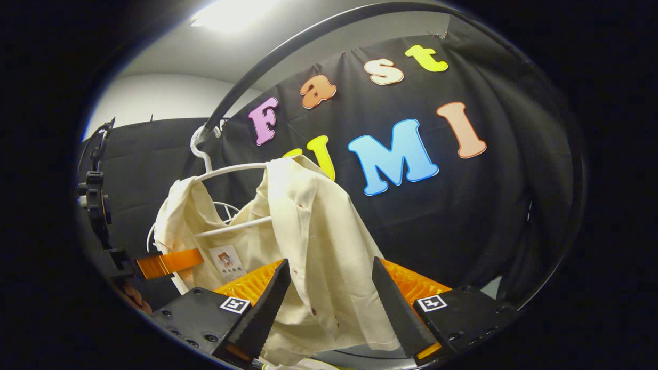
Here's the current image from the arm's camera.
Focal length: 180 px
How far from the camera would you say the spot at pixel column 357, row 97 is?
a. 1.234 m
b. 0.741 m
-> b. 0.741 m
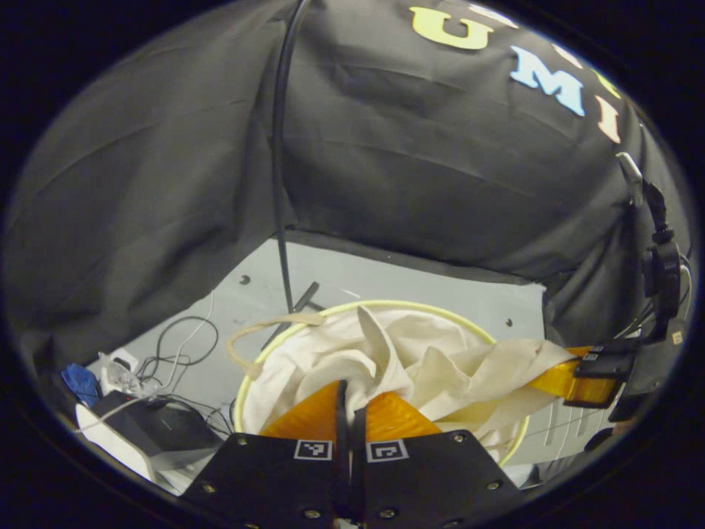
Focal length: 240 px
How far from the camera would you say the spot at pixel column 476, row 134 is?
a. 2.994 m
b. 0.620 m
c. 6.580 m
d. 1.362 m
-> b. 0.620 m
